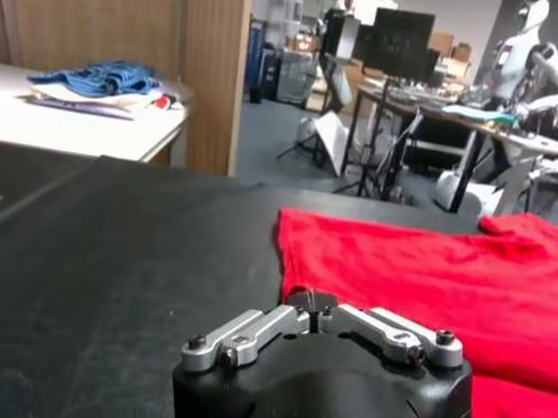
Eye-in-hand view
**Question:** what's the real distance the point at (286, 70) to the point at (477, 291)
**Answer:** 576.7 cm

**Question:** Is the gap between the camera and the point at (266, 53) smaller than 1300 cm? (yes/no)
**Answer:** yes

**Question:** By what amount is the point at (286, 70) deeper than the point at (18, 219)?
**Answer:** 534.2 cm

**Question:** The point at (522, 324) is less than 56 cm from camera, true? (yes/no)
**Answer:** yes

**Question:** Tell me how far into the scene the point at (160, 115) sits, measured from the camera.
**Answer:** 84.0 cm

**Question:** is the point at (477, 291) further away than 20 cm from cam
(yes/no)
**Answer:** yes

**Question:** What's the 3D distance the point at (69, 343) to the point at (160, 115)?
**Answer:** 67.9 cm

